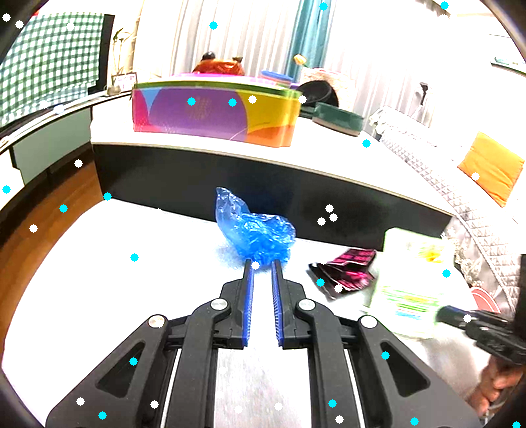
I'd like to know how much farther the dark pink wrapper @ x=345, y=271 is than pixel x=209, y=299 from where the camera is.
1.2 inches
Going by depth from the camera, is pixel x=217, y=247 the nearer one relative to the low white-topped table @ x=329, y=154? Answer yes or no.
yes
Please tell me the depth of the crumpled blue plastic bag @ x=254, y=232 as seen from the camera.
7.6 inches
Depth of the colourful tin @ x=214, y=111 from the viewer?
8.6 inches
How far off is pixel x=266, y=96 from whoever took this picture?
8.0 inches
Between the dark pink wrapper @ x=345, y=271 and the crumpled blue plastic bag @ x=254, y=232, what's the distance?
4.4 inches
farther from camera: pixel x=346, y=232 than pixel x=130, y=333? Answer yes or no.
yes
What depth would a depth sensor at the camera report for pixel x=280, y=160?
8.4 inches
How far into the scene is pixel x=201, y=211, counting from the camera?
10.1 inches
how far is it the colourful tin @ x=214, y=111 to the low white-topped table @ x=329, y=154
6.5 inches
